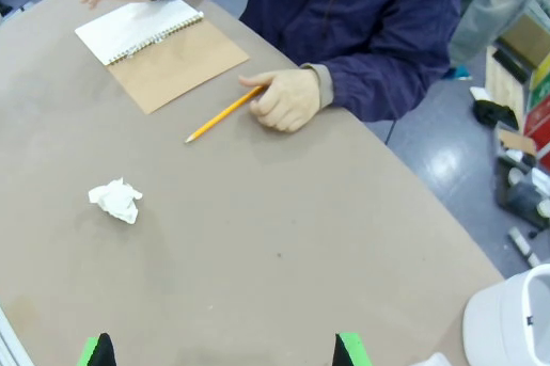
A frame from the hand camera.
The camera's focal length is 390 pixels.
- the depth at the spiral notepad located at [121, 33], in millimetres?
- 634mm
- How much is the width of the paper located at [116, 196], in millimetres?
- 59mm
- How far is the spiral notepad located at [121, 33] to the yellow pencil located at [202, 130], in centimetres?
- 28.3cm
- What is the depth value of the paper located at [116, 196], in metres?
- 0.489m
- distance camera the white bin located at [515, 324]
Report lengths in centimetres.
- 35.8cm
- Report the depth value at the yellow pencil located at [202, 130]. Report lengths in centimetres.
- 55.8cm
